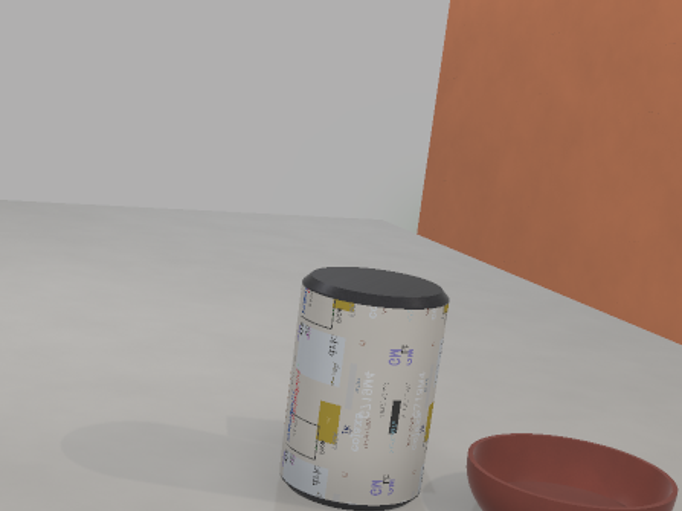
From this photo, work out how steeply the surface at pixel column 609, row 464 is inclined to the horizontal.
Approximately 80°.
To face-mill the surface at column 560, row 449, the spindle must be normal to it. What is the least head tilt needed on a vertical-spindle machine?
Approximately 83°.
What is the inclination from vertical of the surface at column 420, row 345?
Approximately 0°.
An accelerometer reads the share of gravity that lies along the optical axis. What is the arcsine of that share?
Approximately 10°.
